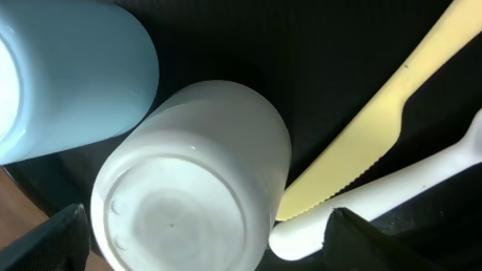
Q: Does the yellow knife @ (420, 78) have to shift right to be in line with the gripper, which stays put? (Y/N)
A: N
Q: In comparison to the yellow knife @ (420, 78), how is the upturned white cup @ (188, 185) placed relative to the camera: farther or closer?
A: closer
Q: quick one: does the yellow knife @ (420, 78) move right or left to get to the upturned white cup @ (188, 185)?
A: left
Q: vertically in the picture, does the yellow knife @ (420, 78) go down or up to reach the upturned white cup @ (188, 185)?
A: down
